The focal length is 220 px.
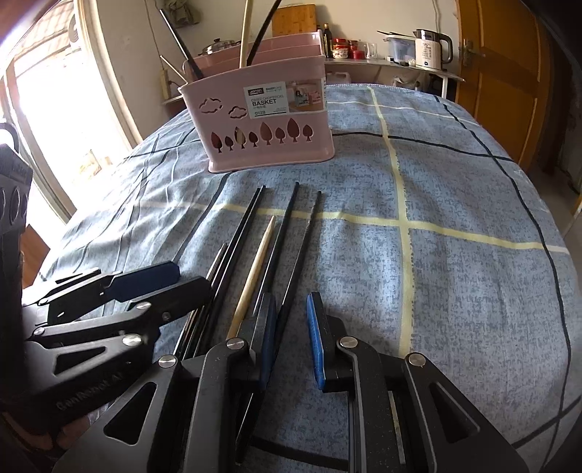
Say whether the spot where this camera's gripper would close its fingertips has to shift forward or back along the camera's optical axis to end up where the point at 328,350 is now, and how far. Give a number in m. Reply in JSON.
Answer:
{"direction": "back", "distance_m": 0.053}

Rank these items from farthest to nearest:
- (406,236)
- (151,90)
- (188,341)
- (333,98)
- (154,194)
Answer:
(151,90) → (333,98) → (154,194) → (406,236) → (188,341)

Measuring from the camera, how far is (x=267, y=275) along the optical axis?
0.139 metres

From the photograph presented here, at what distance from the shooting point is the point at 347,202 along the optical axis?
0.170 m

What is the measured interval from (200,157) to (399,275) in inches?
11.05

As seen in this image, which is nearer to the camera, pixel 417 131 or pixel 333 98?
pixel 417 131

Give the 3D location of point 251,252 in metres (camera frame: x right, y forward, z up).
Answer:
(-0.027, 0.157, -0.006)

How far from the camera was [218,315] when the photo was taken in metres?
0.130

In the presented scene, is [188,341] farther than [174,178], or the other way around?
[174,178]

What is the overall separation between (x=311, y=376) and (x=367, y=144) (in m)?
0.233

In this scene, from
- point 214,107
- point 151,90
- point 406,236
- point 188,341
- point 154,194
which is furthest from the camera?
point 151,90

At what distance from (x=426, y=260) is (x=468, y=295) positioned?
0.125 ft

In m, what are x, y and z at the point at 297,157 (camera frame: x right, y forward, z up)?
(0.009, 0.218, 0.089)

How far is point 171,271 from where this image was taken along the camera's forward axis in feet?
0.482

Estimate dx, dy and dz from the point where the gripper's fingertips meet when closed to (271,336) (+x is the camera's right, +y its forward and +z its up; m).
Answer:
(-0.009, -0.036, -0.004)

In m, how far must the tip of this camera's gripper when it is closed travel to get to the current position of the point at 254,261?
0.039

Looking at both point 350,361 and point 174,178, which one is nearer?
point 350,361

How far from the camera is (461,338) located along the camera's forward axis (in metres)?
0.091

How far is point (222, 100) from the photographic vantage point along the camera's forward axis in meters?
0.176

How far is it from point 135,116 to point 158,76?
0.339m

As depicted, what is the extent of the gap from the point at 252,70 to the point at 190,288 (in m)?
0.182

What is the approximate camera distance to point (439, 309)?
4.15 inches

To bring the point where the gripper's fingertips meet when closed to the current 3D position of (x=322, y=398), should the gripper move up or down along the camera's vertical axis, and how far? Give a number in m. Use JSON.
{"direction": "down", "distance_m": 0.039}

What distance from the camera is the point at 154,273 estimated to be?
0.136 meters

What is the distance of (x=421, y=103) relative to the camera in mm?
327

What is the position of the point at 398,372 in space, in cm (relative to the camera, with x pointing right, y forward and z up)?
(4.0, 6.4, -4.7)

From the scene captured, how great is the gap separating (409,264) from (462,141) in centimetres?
24.8
